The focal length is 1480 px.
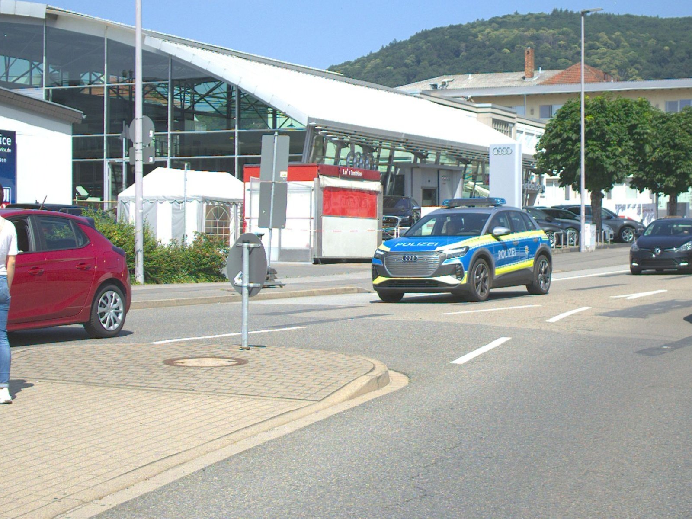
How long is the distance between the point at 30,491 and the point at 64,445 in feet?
4.70

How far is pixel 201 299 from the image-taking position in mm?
24196

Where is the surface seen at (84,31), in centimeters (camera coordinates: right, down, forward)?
(-1060, -919, 6005)

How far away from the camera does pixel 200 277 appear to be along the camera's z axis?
98.8 feet

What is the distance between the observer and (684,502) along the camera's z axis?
8.18 m

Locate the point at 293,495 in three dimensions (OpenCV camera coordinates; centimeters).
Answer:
(-29, 128, 813)

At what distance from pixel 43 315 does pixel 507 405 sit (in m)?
5.67

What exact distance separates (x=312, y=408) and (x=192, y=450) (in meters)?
1.98

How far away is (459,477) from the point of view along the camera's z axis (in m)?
8.75

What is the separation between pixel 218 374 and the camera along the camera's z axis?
12506mm

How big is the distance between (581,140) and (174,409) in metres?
51.1

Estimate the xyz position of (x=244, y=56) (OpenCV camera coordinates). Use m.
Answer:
(-4.22, -8.36, 61.50)

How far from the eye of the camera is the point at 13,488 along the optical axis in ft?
26.6

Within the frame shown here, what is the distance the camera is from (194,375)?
40.7ft

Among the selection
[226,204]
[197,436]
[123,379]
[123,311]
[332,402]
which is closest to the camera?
[197,436]

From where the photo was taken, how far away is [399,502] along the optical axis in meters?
8.00

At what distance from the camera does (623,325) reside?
794 inches

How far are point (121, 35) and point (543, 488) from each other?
5246cm

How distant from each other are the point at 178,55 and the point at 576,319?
38876mm

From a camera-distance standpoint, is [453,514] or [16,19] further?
[16,19]

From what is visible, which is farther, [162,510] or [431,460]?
[431,460]

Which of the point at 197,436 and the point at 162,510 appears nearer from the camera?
the point at 162,510

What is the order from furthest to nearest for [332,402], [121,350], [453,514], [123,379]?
1. [121,350]
2. [123,379]
3. [332,402]
4. [453,514]
